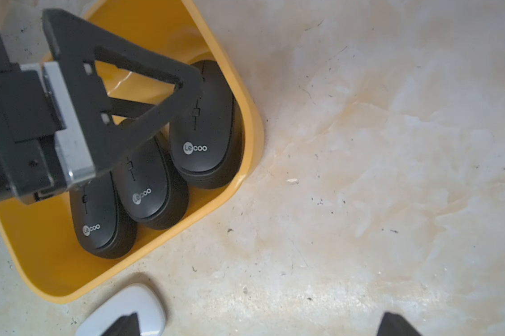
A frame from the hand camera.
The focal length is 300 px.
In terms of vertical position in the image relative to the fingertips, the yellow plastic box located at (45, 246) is further up.
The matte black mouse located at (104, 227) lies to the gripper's left.
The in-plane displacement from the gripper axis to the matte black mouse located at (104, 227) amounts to 13.2 centimeters left and 8.2 centimeters down.
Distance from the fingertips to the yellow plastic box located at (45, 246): 24.8 centimeters.
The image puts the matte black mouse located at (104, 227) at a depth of 25.1 centimeters.
